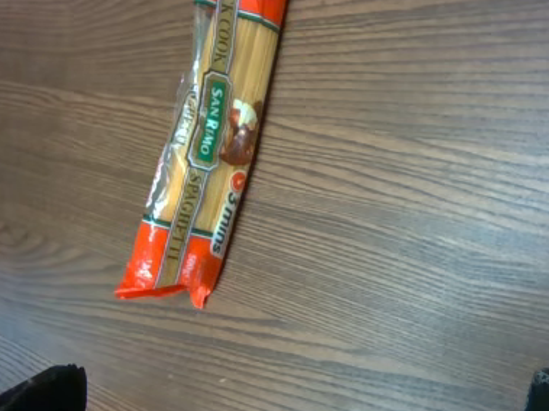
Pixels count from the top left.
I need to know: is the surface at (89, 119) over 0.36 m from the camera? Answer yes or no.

yes

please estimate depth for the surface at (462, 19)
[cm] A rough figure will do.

34

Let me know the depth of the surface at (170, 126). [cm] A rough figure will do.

46

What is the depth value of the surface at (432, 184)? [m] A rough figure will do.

0.34

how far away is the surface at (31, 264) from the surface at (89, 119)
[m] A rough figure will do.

0.17

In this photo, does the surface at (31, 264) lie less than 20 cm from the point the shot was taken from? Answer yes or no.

no

